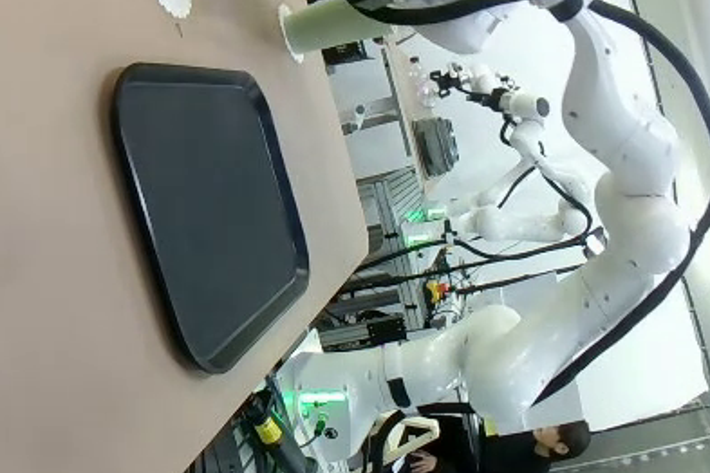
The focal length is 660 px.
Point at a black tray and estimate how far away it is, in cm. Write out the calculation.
Position in the image: (194, 134)
Edge pixels: (174, 65), (251, 343)
Span in the image = √((251 - 174)² + (343 - 65)²) = 288 px
Physical span ≈ 26.8 cm
Distance from the camera = focal length × physical span / span in the image = 660 × 26.8 / 288 = 61.4 cm
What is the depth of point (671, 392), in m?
2.628
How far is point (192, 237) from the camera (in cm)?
55.3
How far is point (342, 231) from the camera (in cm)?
107.9
